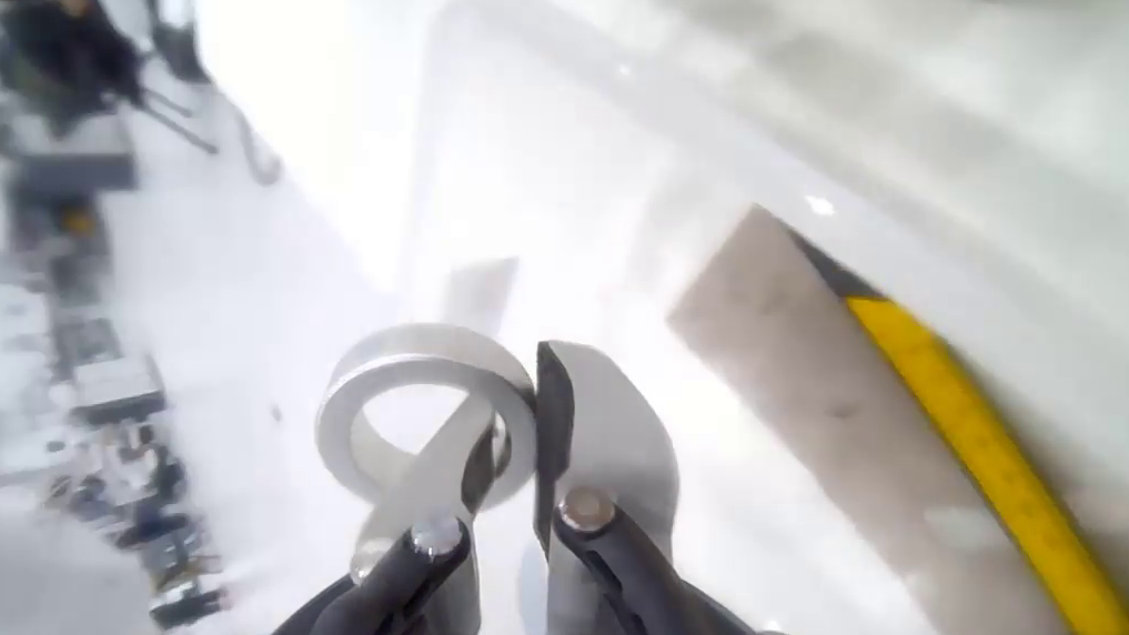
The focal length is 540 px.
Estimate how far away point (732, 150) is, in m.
0.176
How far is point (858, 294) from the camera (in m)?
0.150
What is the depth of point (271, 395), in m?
2.764
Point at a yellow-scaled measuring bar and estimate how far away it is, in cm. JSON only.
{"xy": [921, 360], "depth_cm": 14.1}
